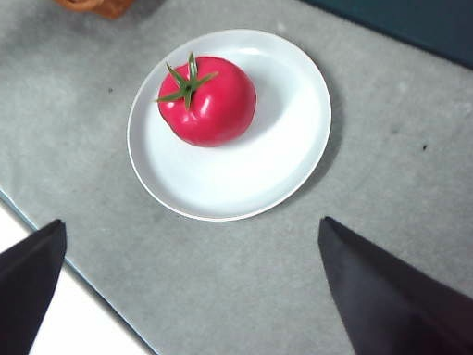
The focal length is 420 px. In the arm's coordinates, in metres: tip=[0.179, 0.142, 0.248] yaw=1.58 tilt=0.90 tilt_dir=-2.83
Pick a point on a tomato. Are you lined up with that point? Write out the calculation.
Tomato: pixel (208, 102)
Going straight down, the gripper lands at: (296, 304)
Gap right in the image ≈ -0.045 m
Gap up in the image ≈ 0.143 m
Image right, in the arm's axes = (cos(yaw), sin(yaw)) = (cos(1.58), sin(1.58)) = (-0.009, 1.000)
Image up, in the arm's axes = (-sin(yaw), cos(yaw)) = (-1.000, -0.009)
Move = gap right × image right + gap up × image up = -0.045 × (-0.009, 1.000) + 0.143 × (-1.000, -0.009) = (-0.143, -0.046) m
Goal = tip + move = (0.179, 0.142) + (-0.143, -0.046) = (0.036, 0.096) m
Length of the move = √((-0.143)² + (-0.046)²) = 0.150 m
Lined up (within 0.02 m)? 0.150 ≥ 0.02, so no
